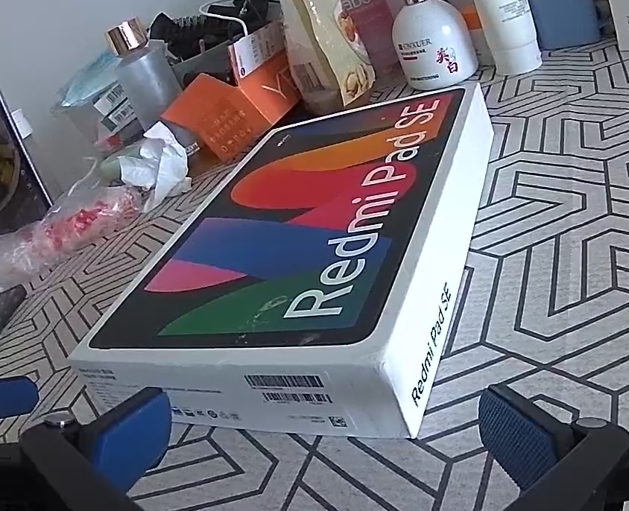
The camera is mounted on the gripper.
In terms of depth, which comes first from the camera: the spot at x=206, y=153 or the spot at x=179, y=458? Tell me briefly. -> The spot at x=179, y=458, it seems.
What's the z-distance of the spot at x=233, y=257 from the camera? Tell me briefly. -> Close to 28.6 centimetres.
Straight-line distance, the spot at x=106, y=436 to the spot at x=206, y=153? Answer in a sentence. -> I get 51.1 centimetres.
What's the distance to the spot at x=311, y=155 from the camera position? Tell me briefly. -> Depth: 36.5 centimetres.
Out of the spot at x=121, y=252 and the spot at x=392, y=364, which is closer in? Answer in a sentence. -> The closer one is the spot at x=392, y=364.
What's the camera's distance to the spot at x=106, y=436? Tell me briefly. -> Maybe 10.3 centimetres.
